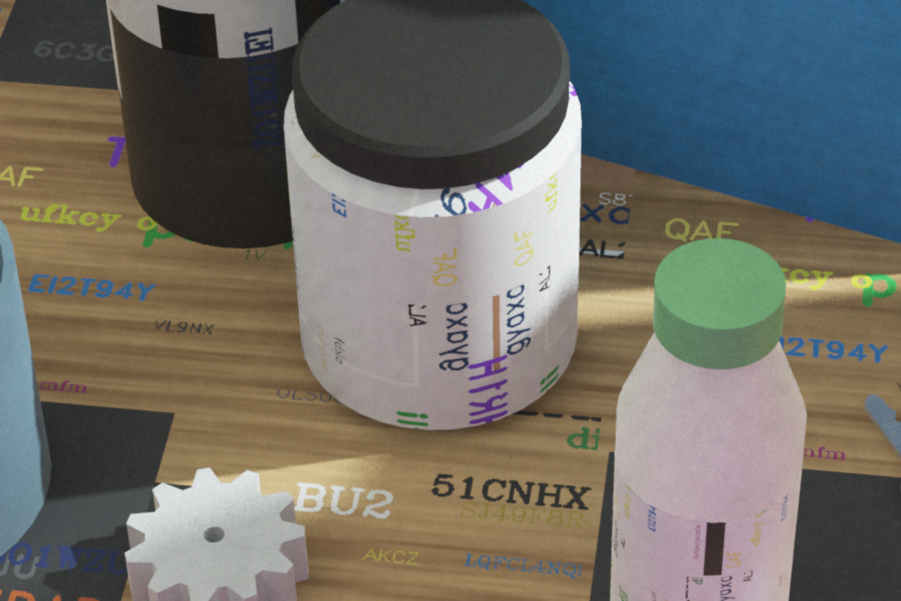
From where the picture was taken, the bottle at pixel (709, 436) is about 64 centimetres away.
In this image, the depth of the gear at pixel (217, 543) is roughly 74 centimetres.
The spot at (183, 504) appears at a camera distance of 75 centimetres.
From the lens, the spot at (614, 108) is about 86 centimetres away.
